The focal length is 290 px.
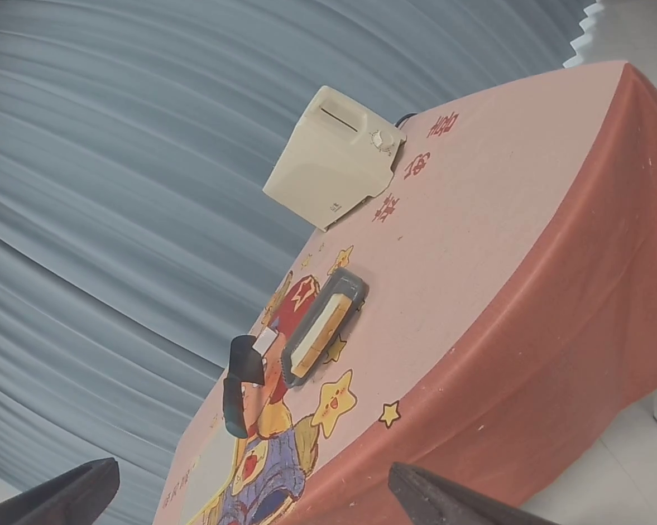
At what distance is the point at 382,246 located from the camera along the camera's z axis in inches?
14.45

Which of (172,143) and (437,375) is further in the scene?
(172,143)

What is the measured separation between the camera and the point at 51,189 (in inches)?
36.66

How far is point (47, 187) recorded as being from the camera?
0.925 meters

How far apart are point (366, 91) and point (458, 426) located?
4.118 feet

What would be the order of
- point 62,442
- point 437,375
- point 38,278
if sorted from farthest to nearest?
point 62,442 > point 38,278 > point 437,375

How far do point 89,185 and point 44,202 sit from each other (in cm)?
27.6

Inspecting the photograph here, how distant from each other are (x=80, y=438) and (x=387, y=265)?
7.498 ft

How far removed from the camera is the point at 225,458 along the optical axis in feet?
1.242

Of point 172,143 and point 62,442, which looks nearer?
point 172,143

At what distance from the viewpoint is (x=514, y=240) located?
0.197 m

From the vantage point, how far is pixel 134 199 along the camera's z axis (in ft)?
3.412

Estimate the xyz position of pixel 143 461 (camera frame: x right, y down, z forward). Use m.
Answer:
(-1.223, 1.346, 1.401)

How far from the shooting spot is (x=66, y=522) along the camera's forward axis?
3.5 cm

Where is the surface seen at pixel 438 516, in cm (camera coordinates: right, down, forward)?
(3.7, 7.0, 6.4)

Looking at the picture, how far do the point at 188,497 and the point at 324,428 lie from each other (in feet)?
1.433

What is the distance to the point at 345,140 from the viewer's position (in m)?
0.443

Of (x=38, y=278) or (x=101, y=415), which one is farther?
(x=101, y=415)

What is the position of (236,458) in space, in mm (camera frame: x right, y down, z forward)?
(-126, 289, 350)

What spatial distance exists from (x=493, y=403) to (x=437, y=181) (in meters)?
0.241

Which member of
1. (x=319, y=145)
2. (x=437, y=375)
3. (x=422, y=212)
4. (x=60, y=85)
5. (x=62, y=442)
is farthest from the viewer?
(x=62, y=442)

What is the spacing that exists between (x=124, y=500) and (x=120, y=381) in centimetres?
146.5

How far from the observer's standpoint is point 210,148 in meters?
1.068
